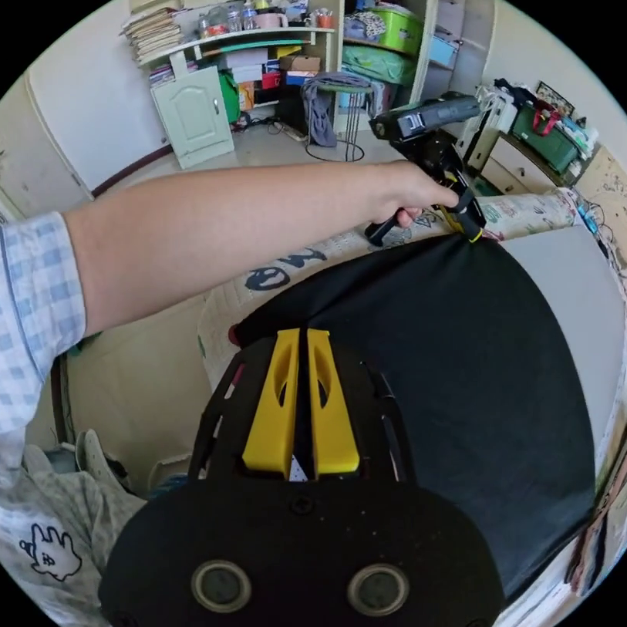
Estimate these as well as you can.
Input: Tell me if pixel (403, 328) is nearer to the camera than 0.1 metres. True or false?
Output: False
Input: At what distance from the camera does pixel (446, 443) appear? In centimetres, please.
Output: Approximately 17.2 centimetres.
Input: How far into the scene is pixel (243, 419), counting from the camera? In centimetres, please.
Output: Maybe 6.6 centimetres.
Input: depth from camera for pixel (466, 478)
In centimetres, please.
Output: About 15.5 centimetres.
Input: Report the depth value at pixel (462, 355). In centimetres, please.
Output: It's roughly 20.4 centimetres from the lens.
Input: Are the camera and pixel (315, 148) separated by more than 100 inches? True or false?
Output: False
